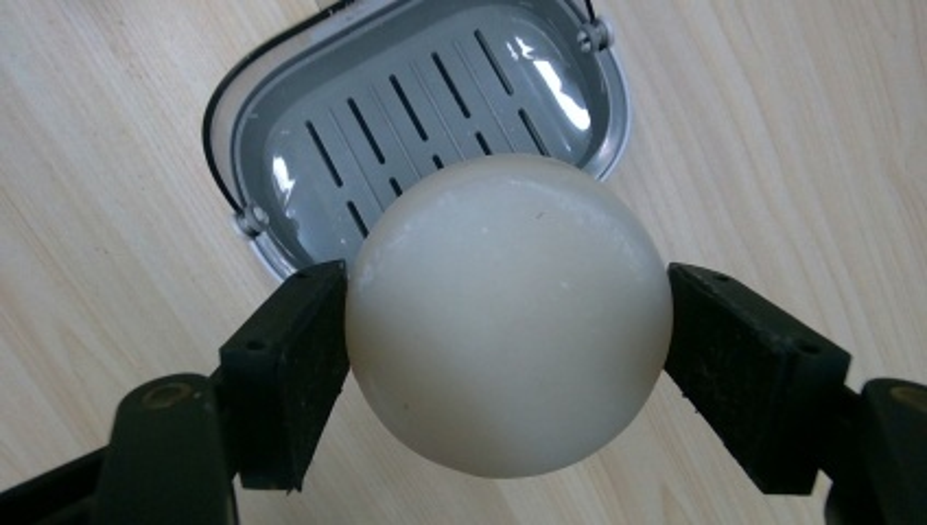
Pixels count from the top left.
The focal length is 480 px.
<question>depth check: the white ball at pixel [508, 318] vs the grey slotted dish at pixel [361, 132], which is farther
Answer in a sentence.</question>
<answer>Checking the white ball at pixel [508, 318] against the grey slotted dish at pixel [361, 132], the farther from the camera turns out to be the grey slotted dish.</answer>
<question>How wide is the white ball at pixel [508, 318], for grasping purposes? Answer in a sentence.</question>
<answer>The white ball at pixel [508, 318] has a width of 5.8cm.</answer>
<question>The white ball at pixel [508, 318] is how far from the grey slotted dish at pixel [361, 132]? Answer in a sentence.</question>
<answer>Taking depth into account, the grey slotted dish at pixel [361, 132] and the white ball at pixel [508, 318] are 12.6cm apart.</answer>
